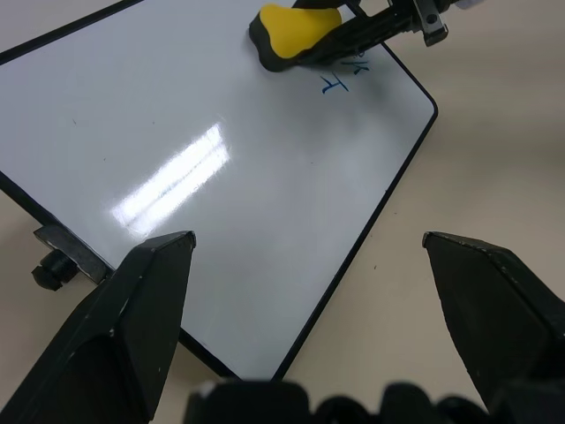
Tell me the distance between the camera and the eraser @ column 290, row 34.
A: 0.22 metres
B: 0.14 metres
A
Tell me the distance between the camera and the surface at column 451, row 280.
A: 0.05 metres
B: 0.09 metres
B
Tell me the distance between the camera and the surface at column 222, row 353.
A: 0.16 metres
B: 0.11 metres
A
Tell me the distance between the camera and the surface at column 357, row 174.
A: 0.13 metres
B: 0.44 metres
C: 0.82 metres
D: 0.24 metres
D
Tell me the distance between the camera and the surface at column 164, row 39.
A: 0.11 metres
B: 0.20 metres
B
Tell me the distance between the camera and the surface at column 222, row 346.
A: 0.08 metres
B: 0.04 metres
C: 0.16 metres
C
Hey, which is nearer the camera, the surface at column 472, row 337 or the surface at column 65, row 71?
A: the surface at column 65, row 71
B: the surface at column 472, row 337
B
